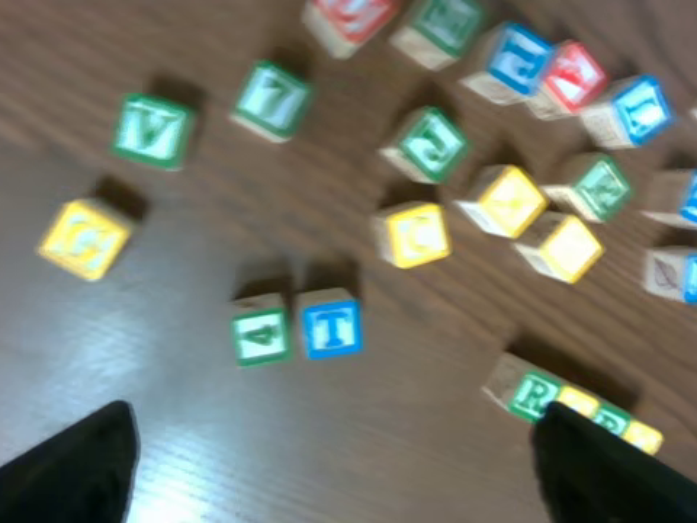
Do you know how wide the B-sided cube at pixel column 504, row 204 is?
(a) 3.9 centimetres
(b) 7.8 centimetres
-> (a)
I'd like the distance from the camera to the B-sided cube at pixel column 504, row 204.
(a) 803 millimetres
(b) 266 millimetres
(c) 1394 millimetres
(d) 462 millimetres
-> (b)
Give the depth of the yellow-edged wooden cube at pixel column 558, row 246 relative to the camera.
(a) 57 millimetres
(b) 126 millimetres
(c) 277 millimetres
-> (c)
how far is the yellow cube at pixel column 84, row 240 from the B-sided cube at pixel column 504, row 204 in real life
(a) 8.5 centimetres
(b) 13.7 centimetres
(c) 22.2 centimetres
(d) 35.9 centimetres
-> (c)
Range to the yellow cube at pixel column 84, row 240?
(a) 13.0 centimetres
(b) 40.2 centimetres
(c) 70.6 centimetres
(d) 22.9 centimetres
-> (d)
